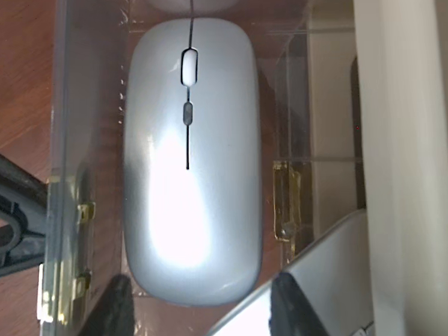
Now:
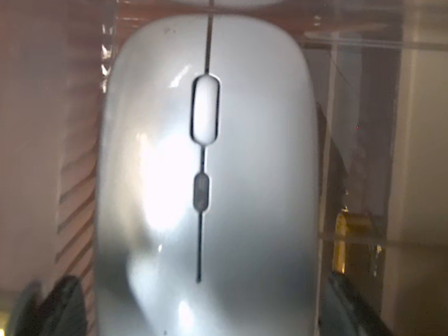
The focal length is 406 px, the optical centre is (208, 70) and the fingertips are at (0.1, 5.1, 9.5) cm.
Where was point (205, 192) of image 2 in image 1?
[190, 113]
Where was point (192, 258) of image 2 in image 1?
[183, 154]
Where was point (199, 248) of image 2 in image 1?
[188, 148]
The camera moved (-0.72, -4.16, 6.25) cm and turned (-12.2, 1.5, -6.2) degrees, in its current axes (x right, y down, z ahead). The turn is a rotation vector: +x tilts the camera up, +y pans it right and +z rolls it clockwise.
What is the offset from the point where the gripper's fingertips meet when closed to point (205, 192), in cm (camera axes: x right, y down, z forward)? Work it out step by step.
In image 1: (190, 113)
Lens distortion: small
Corrected for the turn = (190, 113) rotated by (12.2, -1.5, 6.2) degrees = (179, 24)
Shift in y = 24 - 192 = -168 px
Pixels from centre = 24 - 70 = -46 px
Depth = (focal length * move down - pixels from centre * move ahead) / shift = (406 * (-4.16) - (-46) * 6.25) / (-168) = (-1688.96 - (-287.5)) / (-168) = -1401.46 / (-168) = 8.3 cm
Right of the camera: about -0.1 cm
Down from the camera: about 2.3 cm
Offset = (right, down, depth) - fingertips = (-0.1, 2.3, 8.3) - (0.1, 5.1, 9.5) = (-0.2, -2.8, -1.2) cm
Would the fingertips close on that exact spot? no
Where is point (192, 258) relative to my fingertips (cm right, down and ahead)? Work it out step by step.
In image 1: (183, 154)
Lens distortion: small
Corrected for the turn = (183, 154) rotated by (12.2, -1.5, 6.2) degrees = (169, 63)
Shift in y = 63 - 258 = -195 px
Pixels from centre = 63 - 70 = -7 px
Depth = (focal length * move down - pixels from centre * move ahead) / shift = (406 * (-4.16) - (-7) * 6.25) / (-195) = (-1688.96 - (-43.75)) / (-195) = -1645.21 / (-195) = 8.4 cm
Right of the camera: about -0.3 cm
Down from the camera: about 3.7 cm
Offset = (right, down, depth) - fingertips = (-0.3, 3.7, 8.4) - (0.1, 5.1, 9.5) = (-0.4, -1.4, -1.1) cm
Would the fingertips close on that exact spot? maybe
